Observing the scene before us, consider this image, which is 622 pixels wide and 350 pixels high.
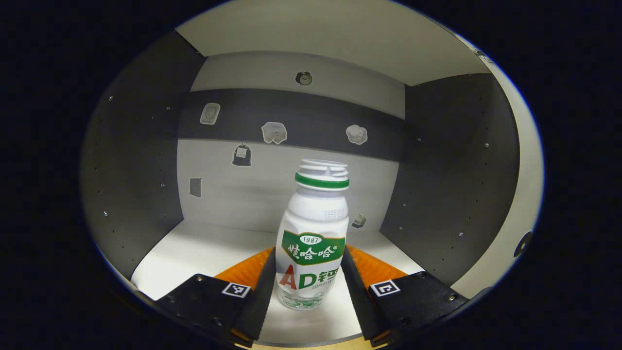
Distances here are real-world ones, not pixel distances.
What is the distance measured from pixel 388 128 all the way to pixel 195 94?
0.393 metres

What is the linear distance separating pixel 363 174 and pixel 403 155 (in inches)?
4.16

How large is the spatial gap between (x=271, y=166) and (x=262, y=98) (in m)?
0.138

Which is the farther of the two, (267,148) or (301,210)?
(267,148)

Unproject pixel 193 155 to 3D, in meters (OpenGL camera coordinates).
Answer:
(-0.219, 0.046, -0.231)

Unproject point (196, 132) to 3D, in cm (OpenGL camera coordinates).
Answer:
(-20.6, 9.2, -21.9)

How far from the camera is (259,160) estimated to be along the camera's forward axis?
26.0 cm

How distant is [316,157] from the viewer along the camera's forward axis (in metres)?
0.275

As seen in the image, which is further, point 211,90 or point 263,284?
point 211,90

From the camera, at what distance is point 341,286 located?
17.1 centimetres

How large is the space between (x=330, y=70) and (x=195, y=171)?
0.336 m

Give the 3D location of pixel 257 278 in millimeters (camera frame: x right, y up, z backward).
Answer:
(-34, -76, -78)

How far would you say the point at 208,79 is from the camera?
18.4 cm

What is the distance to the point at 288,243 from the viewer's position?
0.093 m

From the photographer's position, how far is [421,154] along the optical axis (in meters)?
0.241

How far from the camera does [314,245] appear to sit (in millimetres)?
87

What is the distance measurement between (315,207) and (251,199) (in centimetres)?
22.7

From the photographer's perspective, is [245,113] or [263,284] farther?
[245,113]

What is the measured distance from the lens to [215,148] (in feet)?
0.779

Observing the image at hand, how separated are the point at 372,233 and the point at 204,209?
15.79 inches

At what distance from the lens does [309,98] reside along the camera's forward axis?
0.237 m
